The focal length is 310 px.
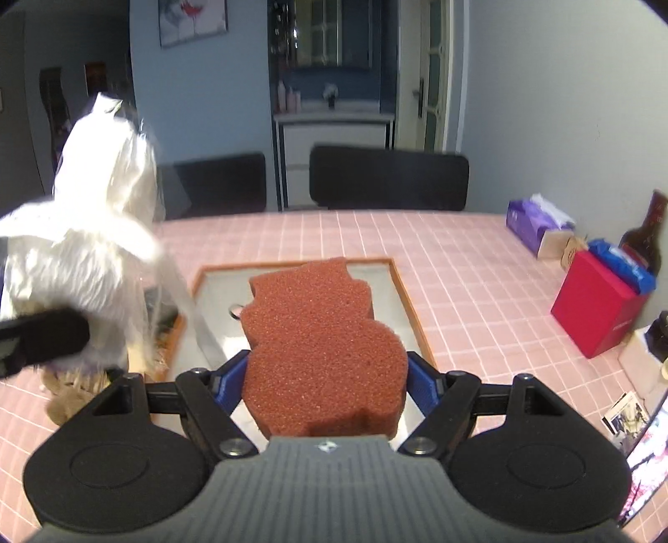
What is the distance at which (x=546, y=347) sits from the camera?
0.369m

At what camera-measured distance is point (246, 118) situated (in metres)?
1.706

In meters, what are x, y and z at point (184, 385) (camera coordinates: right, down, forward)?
(-0.044, 0.031, 0.082)

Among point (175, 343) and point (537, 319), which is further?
point (537, 319)

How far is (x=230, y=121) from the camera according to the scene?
5.581 feet

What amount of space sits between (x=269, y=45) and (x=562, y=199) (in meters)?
1.767

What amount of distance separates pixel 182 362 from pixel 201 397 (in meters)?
0.203

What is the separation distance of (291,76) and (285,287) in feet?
8.150

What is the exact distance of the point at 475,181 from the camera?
98.8 cm

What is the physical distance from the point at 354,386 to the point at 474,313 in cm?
38.4

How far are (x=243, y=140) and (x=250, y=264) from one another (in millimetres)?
1766

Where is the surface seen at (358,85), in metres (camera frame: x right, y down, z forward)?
(0.212, -1.549, 2.113)

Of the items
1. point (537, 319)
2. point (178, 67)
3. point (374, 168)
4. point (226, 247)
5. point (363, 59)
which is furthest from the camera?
point (363, 59)

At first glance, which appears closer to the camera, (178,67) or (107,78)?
(178,67)

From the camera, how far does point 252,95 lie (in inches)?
63.77

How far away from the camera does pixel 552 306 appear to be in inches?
16.58

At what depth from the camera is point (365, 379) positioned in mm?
110

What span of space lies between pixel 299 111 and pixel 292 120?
1.224 ft

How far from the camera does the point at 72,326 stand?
2.87 inches

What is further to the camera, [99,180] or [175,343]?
[175,343]

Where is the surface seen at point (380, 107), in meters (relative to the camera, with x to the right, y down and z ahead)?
(0.388, -1.398, 2.199)

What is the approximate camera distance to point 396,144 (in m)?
1.874

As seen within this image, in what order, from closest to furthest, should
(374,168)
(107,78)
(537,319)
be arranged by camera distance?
(537,319)
(374,168)
(107,78)
